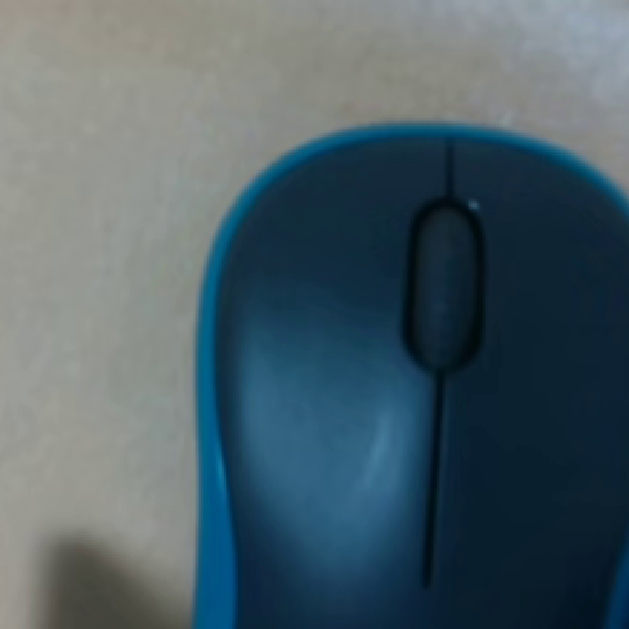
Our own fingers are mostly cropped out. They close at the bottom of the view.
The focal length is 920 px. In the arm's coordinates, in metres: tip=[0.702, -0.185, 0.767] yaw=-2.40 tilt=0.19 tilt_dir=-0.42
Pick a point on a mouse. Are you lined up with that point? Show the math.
Mouse: at (441, 445)
Where the gripper would land: (304, 612)
Error right in the picture ≈ 0.016 m
Error up in the picture ≈ 0.025 m
Picture right, in the arm's axes = (cos(yaw), sin(yaw)) = (cos(-2.40), sin(-2.40)) = (-0.737, -0.675)
Picture up, in the arm's axes = (-sin(yaw), cos(yaw)) = (0.675, -0.737)
Move = error right × picture right + error up × picture up = 0.016 × (-0.737, -0.675) + 0.025 × (0.675, -0.737) = (0.005, -0.029) m
Target = tip + move = (0.702, -0.185) + (0.005, -0.029) = (0.707, -0.214) m
Distance to move = √(0.005² + (-0.029)²) = 0.029 m
Lined up (within 0.02 m)? 0.029 ≥ 0.02, so no
